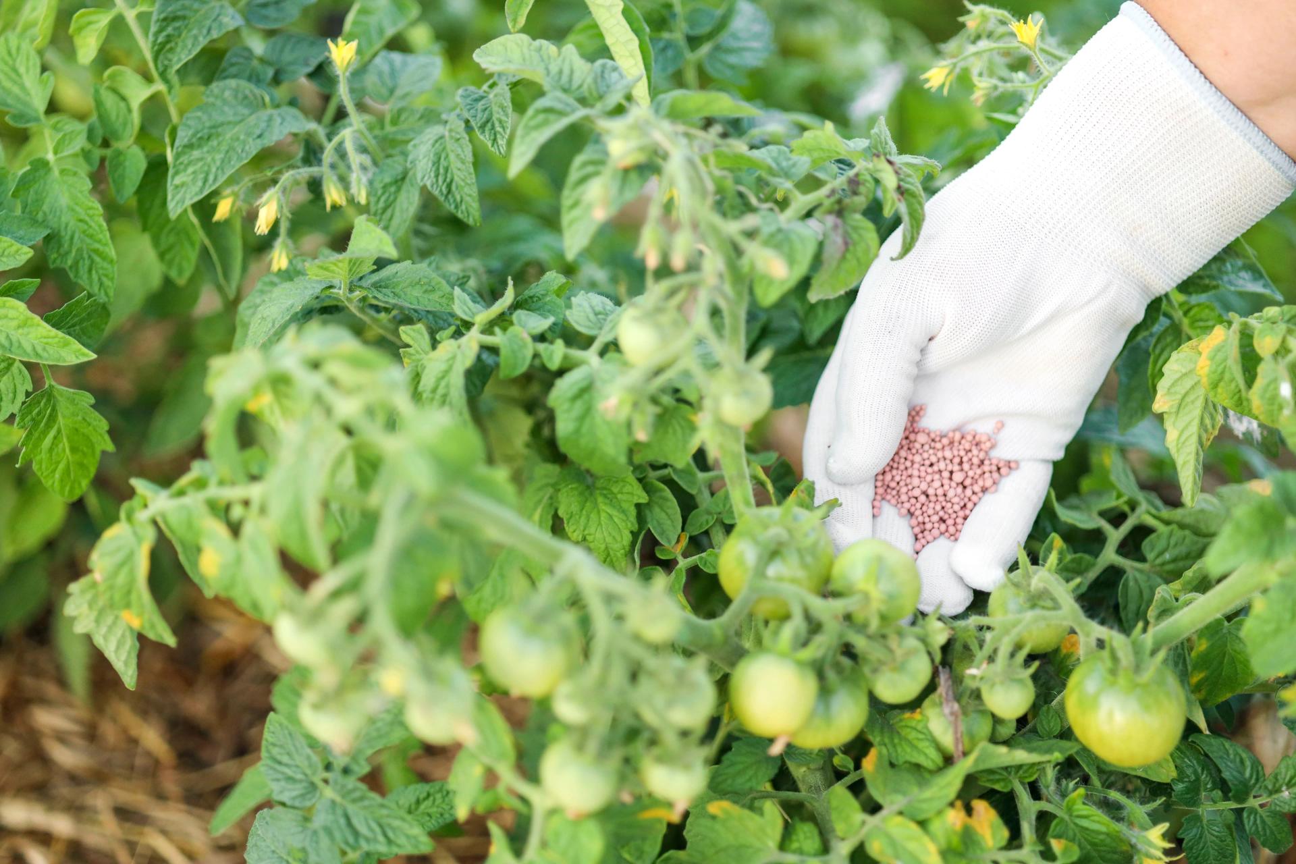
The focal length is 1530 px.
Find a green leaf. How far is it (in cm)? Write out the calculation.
Position in the image: (1186, 416)
Edges: (1182, 346), (1193, 503)
Apparent span = √((1193 - 1182)² + (503 - 346)²) = 157 px
Real span ≈ 6.3 cm
Depth = focal length × real span / apparent span = 1530 × 6.3 / 157 = 61.4 cm
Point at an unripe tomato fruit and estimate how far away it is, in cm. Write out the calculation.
Position in the image: (1125, 711)
Edges: (1067, 689), (1182, 734)
Apparent span = √((1182 - 1067)² + (734 - 689)²) = 123 px
Real span ≈ 4.1 cm
Depth = focal length × real span / apparent span = 1530 × 4.1 / 123 = 51.0 cm
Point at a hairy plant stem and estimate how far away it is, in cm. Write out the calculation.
Position in the image: (1212, 605)
Edges: (1147, 644), (1273, 568)
Apparent span = √((1273 - 1147)² + (644 - 568)²) = 147 px
Real span ≈ 5.1 cm
Depth = focal length × real span / apparent span = 1530 × 5.1 / 147 = 53.1 cm
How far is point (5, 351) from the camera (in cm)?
60.6
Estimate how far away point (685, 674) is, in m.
0.450
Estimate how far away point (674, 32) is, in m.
0.789
